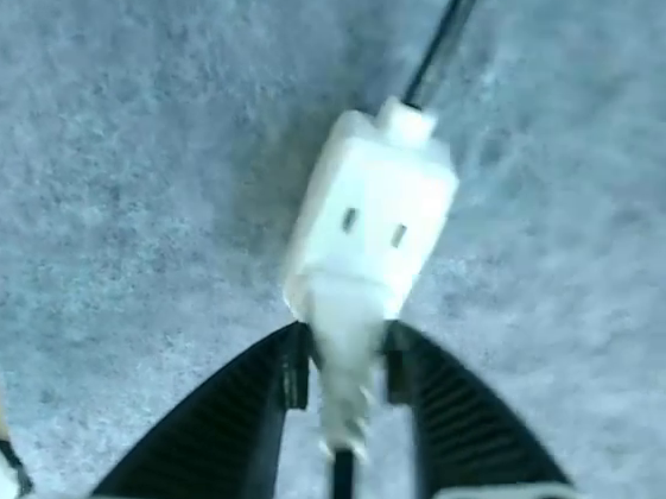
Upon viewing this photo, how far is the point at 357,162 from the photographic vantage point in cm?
10.8

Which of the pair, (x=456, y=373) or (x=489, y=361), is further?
(x=489, y=361)

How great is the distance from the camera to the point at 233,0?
0.377 feet

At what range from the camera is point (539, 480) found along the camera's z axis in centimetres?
8.0

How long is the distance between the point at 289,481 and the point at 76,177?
116mm

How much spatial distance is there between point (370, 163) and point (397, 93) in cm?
2.2

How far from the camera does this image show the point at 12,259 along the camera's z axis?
153mm

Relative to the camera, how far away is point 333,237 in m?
0.115

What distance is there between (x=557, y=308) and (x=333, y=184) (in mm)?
72

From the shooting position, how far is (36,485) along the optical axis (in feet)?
0.652

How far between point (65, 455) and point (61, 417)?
0.059ft

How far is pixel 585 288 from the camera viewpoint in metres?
0.135

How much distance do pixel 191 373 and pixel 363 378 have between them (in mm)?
71

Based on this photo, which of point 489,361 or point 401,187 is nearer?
point 401,187

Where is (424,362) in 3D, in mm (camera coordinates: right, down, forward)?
(19, 23, 109)

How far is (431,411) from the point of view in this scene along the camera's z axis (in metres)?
0.095

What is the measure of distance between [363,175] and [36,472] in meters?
0.168

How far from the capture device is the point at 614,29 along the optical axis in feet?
0.353

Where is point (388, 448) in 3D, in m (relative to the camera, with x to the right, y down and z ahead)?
(0.018, 0.062, 0.169)

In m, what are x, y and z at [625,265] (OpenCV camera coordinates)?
(0.073, 0.004, 0.131)

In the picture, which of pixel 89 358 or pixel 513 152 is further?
pixel 89 358
